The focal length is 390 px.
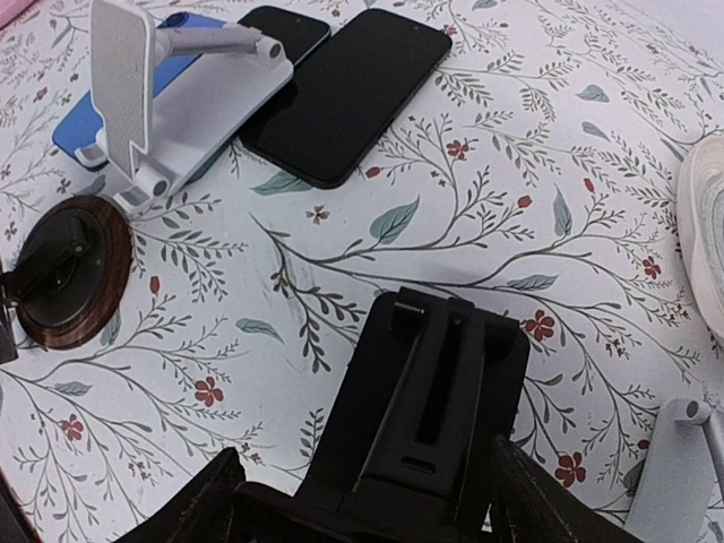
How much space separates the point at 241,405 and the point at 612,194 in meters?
0.240

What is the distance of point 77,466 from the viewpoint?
0.483 feet

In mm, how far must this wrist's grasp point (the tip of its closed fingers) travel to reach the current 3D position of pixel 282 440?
79

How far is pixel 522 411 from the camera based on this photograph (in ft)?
0.536

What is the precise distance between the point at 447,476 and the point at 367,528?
0.026m

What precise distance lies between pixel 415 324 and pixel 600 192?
6.01 inches

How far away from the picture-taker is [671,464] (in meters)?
0.148

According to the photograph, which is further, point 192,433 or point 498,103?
point 498,103

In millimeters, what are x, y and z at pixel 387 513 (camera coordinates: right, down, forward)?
(5, 54, 74)

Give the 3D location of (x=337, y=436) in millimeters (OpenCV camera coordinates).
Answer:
(-10, 62, 135)

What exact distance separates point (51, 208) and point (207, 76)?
0.427 ft

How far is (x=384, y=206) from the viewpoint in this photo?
0.195 m

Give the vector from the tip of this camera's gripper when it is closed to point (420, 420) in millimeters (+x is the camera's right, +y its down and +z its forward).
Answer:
(14, -12, 4)

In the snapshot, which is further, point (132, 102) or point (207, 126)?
point (207, 126)

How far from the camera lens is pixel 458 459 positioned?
0.286 feet

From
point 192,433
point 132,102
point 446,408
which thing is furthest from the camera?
point 192,433

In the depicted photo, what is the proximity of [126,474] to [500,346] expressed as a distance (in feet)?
0.612

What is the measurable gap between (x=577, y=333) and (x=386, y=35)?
217 millimetres

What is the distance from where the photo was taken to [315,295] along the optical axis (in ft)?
0.589

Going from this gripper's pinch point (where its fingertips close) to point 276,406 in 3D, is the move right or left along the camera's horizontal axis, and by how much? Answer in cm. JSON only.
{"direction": "left", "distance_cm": 4.0}

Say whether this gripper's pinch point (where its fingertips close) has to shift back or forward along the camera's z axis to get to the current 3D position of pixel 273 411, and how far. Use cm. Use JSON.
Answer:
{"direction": "forward", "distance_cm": 6.9}

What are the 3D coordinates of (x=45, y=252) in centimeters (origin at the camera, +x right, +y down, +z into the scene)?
(-17.1, -0.9, 15.9)

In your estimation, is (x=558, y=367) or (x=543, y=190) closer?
(x=558, y=367)

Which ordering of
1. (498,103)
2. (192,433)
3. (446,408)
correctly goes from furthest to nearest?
(498,103)
(192,433)
(446,408)

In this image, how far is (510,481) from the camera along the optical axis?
0.259 feet

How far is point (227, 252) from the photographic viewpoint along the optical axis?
0.609ft

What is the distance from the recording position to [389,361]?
148 millimetres
